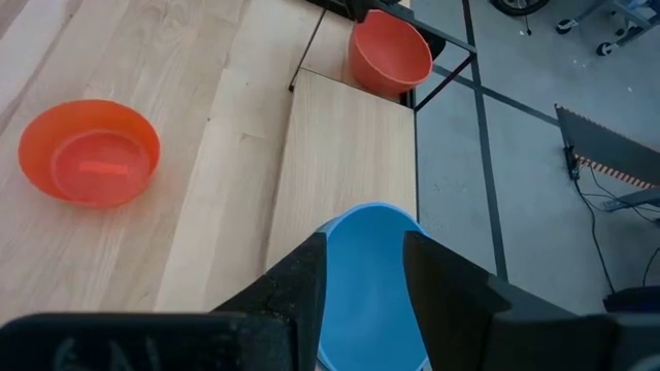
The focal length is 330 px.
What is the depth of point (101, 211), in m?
0.35
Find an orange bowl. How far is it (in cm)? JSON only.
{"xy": [90, 145], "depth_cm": 37.1}
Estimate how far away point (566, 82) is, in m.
2.67
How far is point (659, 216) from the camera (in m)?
2.31
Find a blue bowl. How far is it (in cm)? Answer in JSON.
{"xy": [369, 330], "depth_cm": 32.9}
